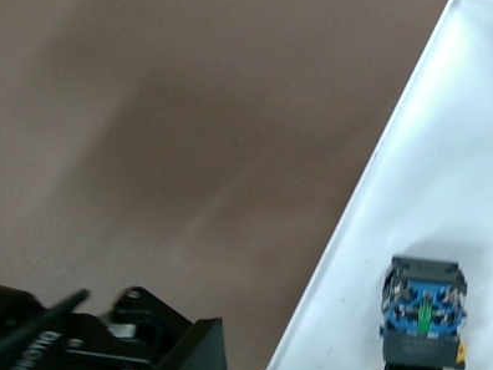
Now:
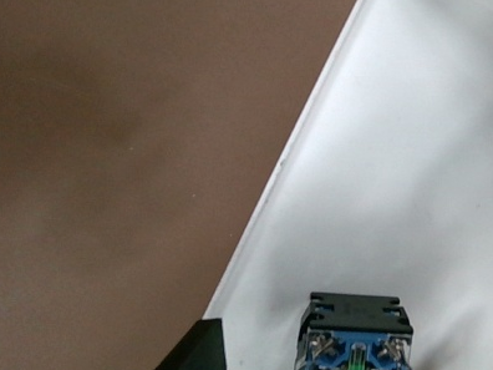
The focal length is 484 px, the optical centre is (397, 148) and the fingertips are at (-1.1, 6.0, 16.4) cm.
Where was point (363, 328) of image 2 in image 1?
[430, 280]
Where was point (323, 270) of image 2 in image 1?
[401, 238]
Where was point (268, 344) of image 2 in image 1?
[362, 289]
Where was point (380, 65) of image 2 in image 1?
[449, 86]
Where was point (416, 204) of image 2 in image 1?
[473, 189]
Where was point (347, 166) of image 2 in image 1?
[424, 162]
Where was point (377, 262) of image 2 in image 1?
[442, 233]
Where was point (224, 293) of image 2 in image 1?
[335, 252]
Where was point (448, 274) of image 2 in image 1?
out of view
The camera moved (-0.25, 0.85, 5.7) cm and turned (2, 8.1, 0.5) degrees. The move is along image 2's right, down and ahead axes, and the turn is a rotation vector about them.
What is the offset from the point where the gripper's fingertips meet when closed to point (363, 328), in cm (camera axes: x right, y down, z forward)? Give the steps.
Same point in image 1: (430, 280)
Lens distortion: small
Corrected for the turn = (430, 280) rotated by (-2, -8.1, -0.5) degrees = (363, 298)
Disparity in y = 298 - 328 = -30 px
Pixels from centre = 298 - 148 = 150 px
Depth = (focal length · move down - pixels from centre · move ahead) / disparity = (484 · 0.85 - 150 · 5.7) / (-30) = (411.4 - 855) / (-30) = -443.6 / (-30) = 14.8 cm
Right of the camera = (x - centre x) · depth / focal length = (363 - 397) · 14.8 / 484 = -1.0 cm
Down from the camera = (y - centre y) · depth / focal length = (328 - 148) · 14.8 / 484 = 5.5 cm
From the fingertips = (right, down, depth) - fingertips = (-1.0, 5.5, 14.8) - (-1.1, 6.0, 16.4) = (0.1, -0.5, -1.6) cm
Between the fingers? yes
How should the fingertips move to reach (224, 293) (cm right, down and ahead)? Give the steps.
Same point in image 1: (335, 252)
Lens distortion: small
Corrected for the turn = (335, 252) rotated by (-2, -8.1, -0.5) degrees = (264, 274)
Disparity in x = 264 - 224 = 40 px
Pixels from centre = 264 - 397 = -133 px
Depth = (focal length · move right - pixels from centre · move ahead) / disparity = (484 · (-0.25) - (-133) · 5.7) / 40 = (-121 - (-758.1)) / 40 = 637.1 / 40 = 15.9 cm
Right of the camera = (x - centre x) · depth / focal length = (224 - 397) · 15.9 / 484 = -5.7 cm
Down from the camera = (y - centre y) · depth / focal length = (293 - 148) · 15.9 / 484 = 4.8 cm
From the fingertips = (right, down, depth) - fingertips = (-5.7, 4.8, 15.9) - (-1.1, 6.0, 16.4) = (-4.6, -1.2, -0.5) cm
Between the fingers? maybe
